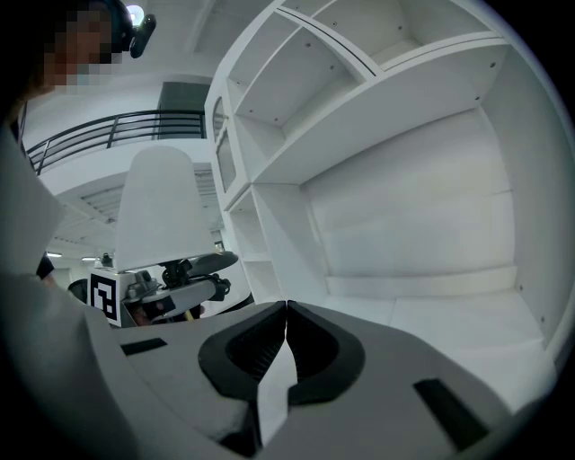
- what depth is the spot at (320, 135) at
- About 252 millimeters.
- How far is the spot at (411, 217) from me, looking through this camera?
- About 309 millimeters.
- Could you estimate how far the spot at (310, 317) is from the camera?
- About 77 millimeters.
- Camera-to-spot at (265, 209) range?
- About 437 millimeters.
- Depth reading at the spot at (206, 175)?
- About 2199 millimeters.
